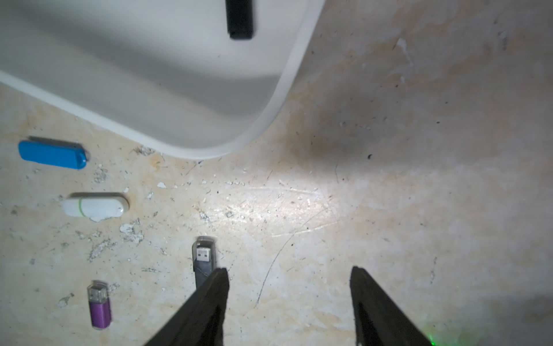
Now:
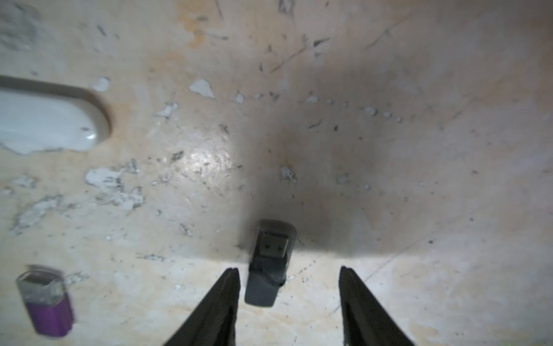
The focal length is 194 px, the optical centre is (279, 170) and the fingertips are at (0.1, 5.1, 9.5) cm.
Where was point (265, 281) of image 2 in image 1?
[202, 277]
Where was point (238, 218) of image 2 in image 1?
[186, 242]
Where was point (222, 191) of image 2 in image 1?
[177, 228]
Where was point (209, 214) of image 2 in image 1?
[173, 241]
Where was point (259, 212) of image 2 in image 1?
[195, 237]
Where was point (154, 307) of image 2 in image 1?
[152, 306]
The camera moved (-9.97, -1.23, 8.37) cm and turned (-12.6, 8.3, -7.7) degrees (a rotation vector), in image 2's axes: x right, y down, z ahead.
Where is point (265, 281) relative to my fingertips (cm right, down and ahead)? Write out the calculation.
Same point in image 1: (202, 277)
Lens distortion: small
Corrected for the turn = (202, 277) rotated by (12.6, -8.3, 7.7) degrees = (165, 220)
Parallax in x = 165 - 265 = -100 px
Pixels from centre = 165 - 279 = -114 px
Depth = (focal length * move right - pixels from centre * move ahead) / parallax = (194 * (-9.97) - (-114) * 8.37) / (-100) = (-1934.18 - (-954.18)) / (-100) = -980 / (-100) = 9.8 cm
Right of the camera ~ -0.7 cm
Down from the camera ~ 5.2 cm
From the fingertips = (right, down, depth) - fingertips = (-0.7, 5.2, 9.8) - (0.1, 5.1, 9.5) = (-0.8, 0.1, 0.3) cm
Between the fingers? yes
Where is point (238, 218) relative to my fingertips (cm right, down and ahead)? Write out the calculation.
Same point in image 1: (186, 242)
Lens distortion: small
Corrected for the turn = (186, 242) rotated by (12.6, -8.3, 7.7) degrees = (148, 185)
Parallax in x = 148 - 238 = -90 px
Pixels from centre = 148 - 279 = -131 px
Depth = (focal length * move right - pixels from centre * move ahead) / parallax = (194 * (-9.97) - (-131) * 8.37) / (-90) = (-1934.18 - (-1096.47)) / (-90) = -837.71 / (-90) = 9.3 cm
Right of the camera ~ -2.0 cm
Down from the camera ~ 2.1 cm
From the fingertips = (right, down, depth) - fingertips = (-2.0, 2.1, 9.3) - (0.1, 5.1, 9.5) = (-2.1, -3.0, -0.2) cm
Between the fingers? no
